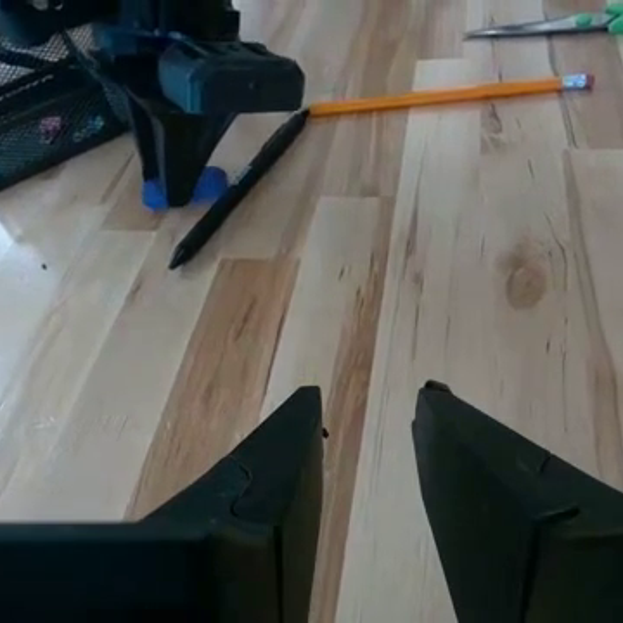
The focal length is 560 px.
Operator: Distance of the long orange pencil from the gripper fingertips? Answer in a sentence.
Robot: The straight-line distance between the gripper tips and the long orange pencil is 31.1 centimeters.
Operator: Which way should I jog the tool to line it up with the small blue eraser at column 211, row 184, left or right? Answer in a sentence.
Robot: To grasp the small blue eraser at column 211, row 184, the jaws have to slide left.
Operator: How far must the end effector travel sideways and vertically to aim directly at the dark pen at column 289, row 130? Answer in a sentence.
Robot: Relative to where the gripper currently aims, the dark pen lies 3.3 centimeters to the left and 4.5 centimeters up.
